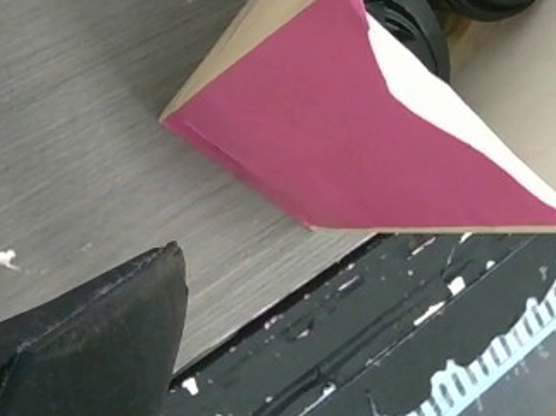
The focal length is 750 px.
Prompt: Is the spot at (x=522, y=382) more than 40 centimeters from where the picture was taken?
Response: Yes

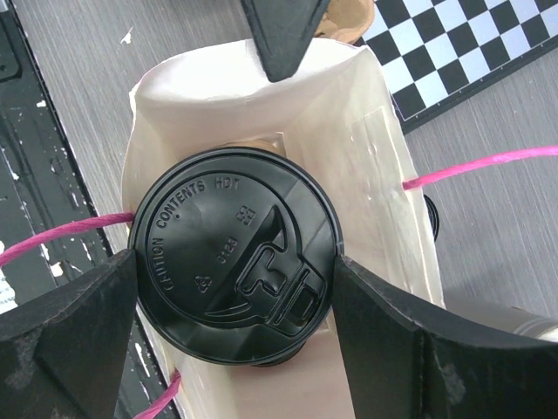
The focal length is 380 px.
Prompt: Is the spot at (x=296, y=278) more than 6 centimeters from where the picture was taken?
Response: Yes

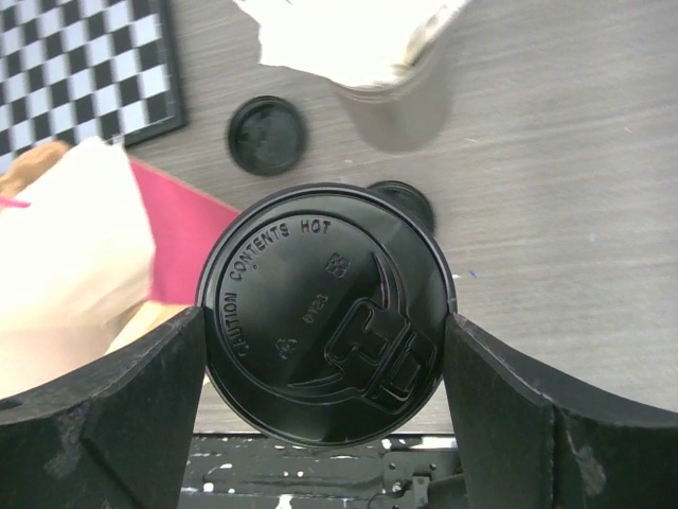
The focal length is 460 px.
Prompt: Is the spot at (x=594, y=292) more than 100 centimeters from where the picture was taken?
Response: No

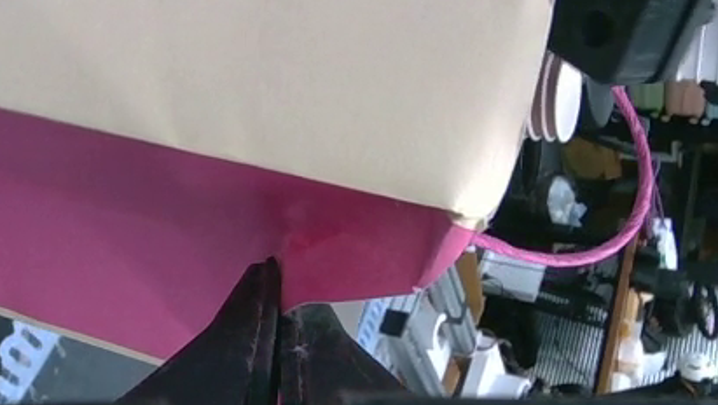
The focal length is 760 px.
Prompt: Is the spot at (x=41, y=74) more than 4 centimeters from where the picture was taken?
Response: Yes

